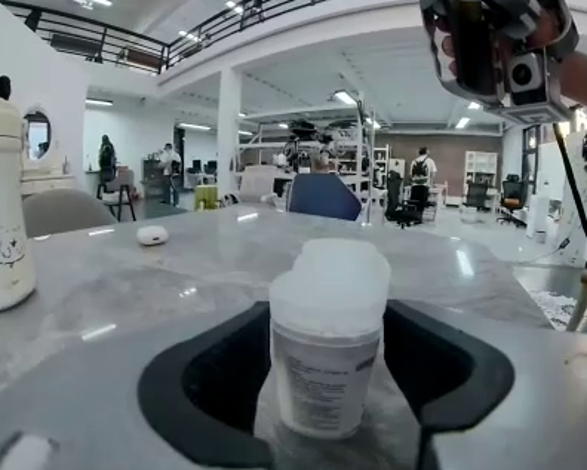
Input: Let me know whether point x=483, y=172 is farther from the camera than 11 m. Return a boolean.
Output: False
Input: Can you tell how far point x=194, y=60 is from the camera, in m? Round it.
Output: Maybe 2.95 m.
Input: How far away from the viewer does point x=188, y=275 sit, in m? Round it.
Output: I'd estimate 0.26 m.
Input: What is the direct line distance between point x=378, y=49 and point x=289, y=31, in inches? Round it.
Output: Just about 50 in.
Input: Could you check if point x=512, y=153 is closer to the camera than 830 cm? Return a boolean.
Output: True
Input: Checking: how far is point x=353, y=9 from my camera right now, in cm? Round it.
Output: 159 cm or so.
